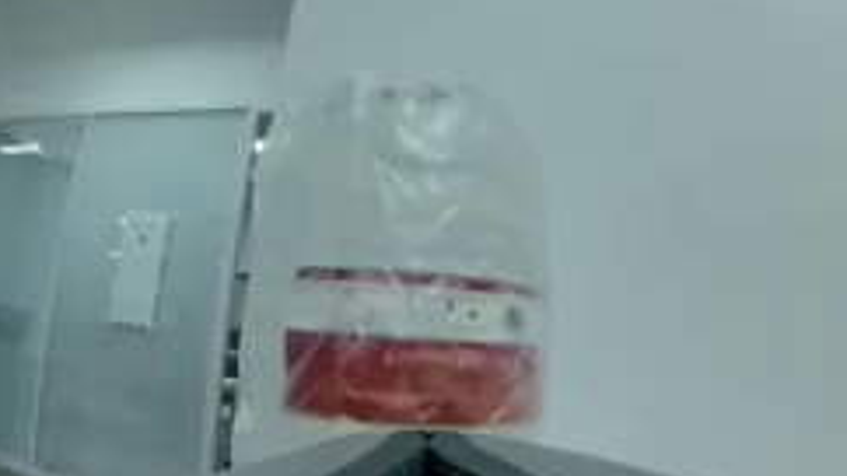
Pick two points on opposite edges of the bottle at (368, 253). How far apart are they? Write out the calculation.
True size ≈ 20.4 cm
Endpoints: (267, 253), (544, 253)
Size in the image = 544 − 267 = 277 px
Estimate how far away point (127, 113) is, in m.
2.829
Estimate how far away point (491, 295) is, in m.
0.359
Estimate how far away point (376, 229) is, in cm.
34.1
